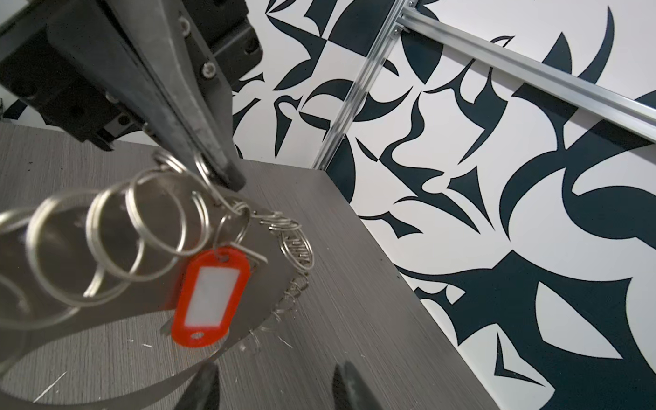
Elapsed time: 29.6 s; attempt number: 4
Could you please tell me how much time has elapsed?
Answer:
29.6 seconds
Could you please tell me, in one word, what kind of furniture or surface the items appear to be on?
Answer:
Table
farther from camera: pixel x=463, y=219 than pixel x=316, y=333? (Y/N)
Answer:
Y
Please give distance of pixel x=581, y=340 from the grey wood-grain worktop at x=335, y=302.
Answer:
0.350 m
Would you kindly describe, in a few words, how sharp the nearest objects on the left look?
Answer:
Somewhat blurry
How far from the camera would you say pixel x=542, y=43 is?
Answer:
0.568 m
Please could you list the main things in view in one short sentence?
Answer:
There are metal rings, a red tag with a pale label, a grey surface, parts of a gripper, metal rails and a black-and-white patterned wall.
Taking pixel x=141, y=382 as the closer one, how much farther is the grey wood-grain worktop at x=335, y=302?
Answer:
0.233 m
